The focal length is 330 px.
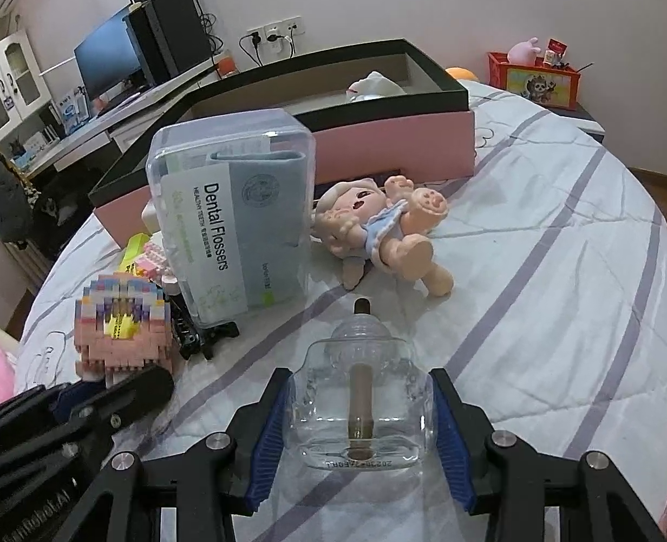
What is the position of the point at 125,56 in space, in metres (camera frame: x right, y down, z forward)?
(-1.002, -1.032, 1.104)

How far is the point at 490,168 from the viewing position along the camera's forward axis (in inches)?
7.75

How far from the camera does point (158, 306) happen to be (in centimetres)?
13.6

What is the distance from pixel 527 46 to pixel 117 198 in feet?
4.202

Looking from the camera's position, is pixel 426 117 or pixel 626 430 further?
pixel 426 117

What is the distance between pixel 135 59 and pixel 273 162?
1.672 metres

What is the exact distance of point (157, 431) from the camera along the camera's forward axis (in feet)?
0.407

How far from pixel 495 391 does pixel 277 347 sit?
92mm

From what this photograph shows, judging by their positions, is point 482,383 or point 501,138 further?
point 501,138

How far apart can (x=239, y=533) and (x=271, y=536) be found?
13 millimetres

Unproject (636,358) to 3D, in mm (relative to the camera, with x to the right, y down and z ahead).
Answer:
(125, 34, 92)

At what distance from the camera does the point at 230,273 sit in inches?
5.09

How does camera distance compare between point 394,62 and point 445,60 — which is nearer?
point 394,62

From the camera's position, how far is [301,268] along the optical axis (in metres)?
0.148

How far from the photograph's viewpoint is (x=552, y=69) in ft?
2.695

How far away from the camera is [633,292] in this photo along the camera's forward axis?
0.366 feet

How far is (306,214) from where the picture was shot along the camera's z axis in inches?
5.21

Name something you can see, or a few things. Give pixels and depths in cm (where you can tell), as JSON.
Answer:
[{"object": "round striped bedcover", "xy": [554, 270], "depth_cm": 13.3}, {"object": "black clip", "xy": [207, 335], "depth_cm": 14.8}, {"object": "doll", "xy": [386, 232], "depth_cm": 12.8}, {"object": "clear glass bottle", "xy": [359, 411]}]
